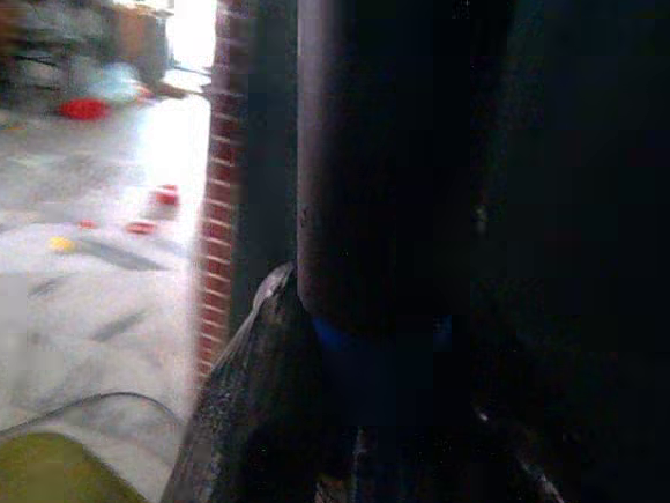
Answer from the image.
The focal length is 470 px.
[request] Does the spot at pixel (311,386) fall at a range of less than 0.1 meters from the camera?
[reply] yes
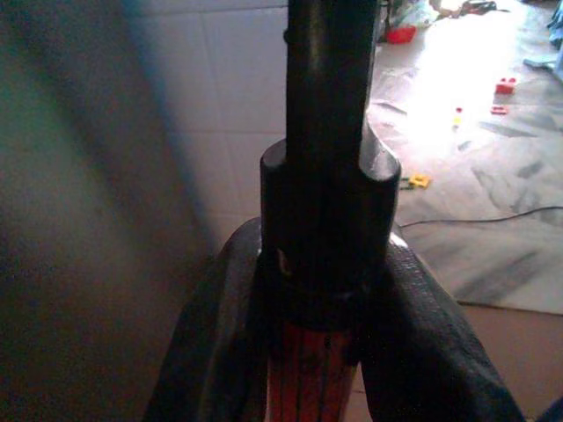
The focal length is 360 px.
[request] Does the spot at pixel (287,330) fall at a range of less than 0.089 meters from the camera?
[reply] yes
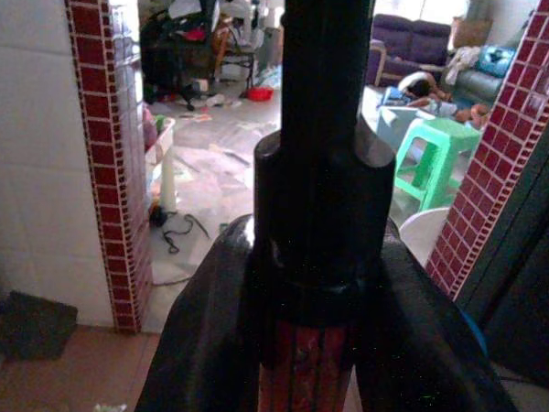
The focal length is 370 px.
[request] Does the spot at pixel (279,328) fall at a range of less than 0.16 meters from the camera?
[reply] yes
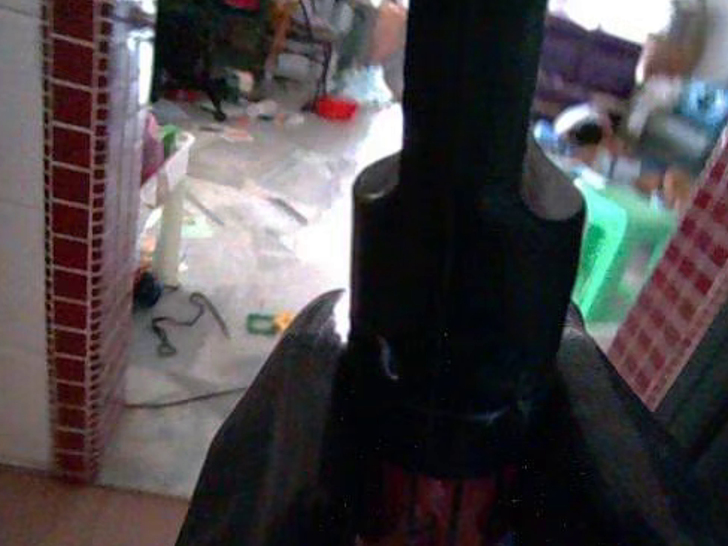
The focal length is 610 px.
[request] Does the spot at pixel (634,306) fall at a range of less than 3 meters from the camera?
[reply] yes
